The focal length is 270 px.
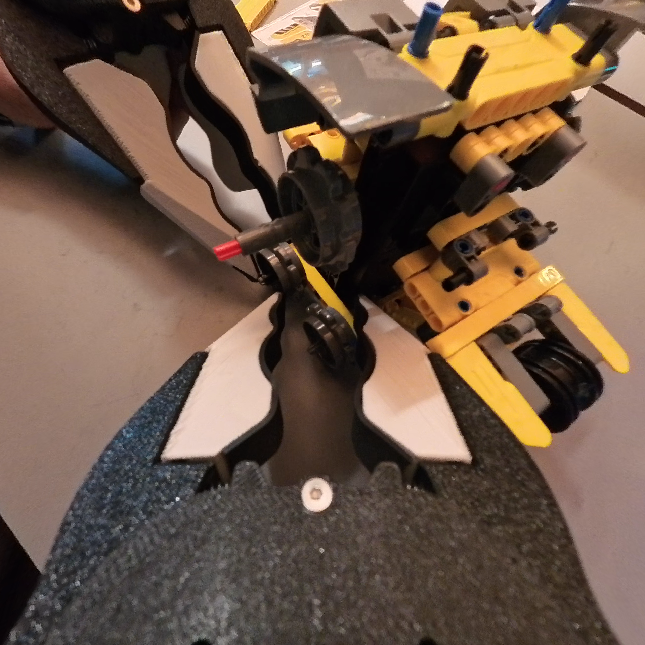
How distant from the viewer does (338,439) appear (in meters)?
0.148

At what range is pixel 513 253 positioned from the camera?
11.1 cm

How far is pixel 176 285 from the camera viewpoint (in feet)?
0.560

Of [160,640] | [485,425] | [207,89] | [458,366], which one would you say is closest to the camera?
[160,640]

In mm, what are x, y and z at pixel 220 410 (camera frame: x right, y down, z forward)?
(-27, 24, 73)

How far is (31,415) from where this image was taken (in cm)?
13.9

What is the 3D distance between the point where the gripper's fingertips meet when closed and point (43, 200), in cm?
20.2

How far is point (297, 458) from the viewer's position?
0.469 ft

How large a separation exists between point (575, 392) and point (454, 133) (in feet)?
0.316

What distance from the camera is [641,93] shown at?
0.298 meters

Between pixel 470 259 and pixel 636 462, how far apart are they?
0.598ft

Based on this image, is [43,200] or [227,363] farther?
[43,200]

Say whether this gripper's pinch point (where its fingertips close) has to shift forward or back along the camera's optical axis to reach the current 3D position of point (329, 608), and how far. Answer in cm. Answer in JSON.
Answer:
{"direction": "back", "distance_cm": 11.3}

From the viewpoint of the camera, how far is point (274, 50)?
0.201 feet

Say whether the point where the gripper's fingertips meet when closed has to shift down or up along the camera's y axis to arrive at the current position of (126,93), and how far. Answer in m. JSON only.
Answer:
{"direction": "up", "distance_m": 0.077}

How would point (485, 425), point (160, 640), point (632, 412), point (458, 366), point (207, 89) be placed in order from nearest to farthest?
point (160, 640) < point (485, 425) < point (458, 366) < point (207, 89) < point (632, 412)

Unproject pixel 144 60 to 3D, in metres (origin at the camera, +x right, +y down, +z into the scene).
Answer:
(-0.080, -0.118, 0.122)

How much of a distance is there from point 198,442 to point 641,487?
237mm

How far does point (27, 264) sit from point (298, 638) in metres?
0.233

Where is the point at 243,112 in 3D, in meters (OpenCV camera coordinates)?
(-0.039, -0.104, 0.133)

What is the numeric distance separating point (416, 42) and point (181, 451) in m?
0.114

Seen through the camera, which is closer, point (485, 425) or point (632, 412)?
point (485, 425)

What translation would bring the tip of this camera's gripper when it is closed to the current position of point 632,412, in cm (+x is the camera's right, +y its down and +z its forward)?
(19.3, 7.0, 1.6)

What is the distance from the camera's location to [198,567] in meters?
0.043

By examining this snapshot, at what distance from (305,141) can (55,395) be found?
0.595 feet

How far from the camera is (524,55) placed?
74 mm

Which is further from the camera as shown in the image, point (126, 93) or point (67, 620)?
point (126, 93)
